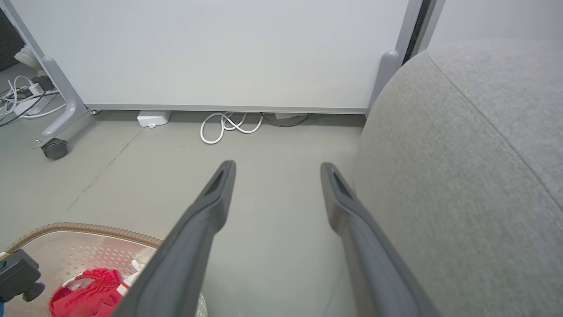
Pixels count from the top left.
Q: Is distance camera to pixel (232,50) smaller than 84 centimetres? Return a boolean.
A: true
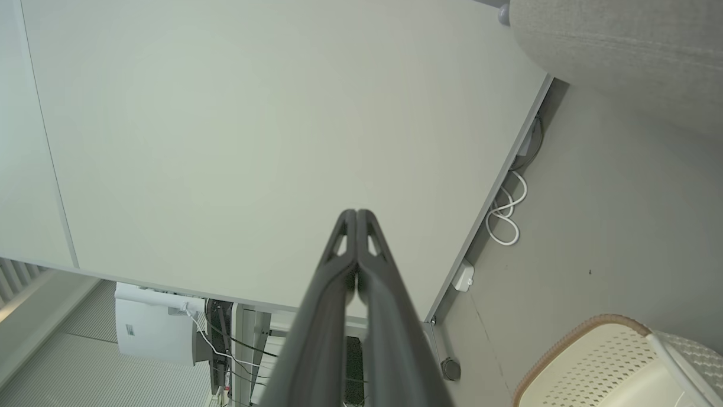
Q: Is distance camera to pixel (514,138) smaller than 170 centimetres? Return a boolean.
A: true
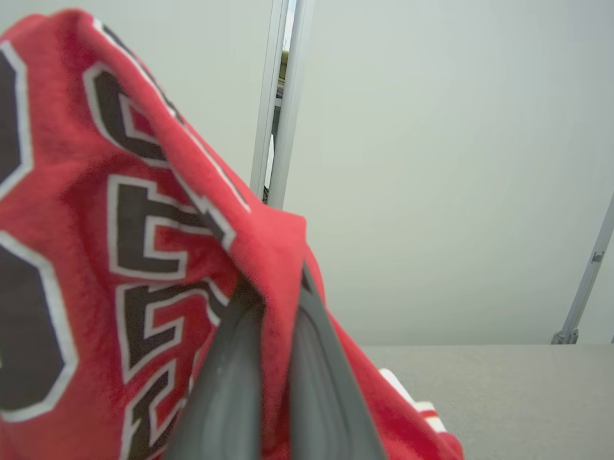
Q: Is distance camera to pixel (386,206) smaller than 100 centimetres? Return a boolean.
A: true
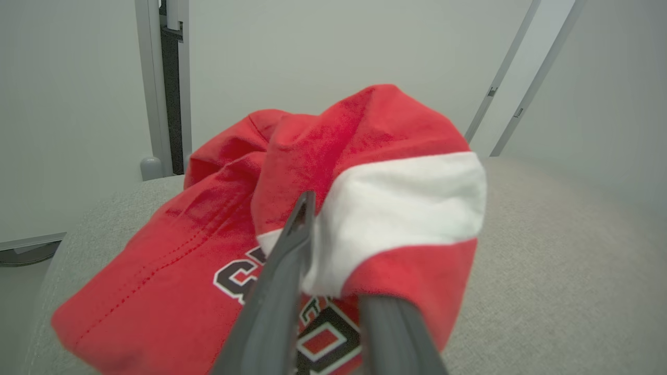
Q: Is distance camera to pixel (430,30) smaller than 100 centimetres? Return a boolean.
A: true
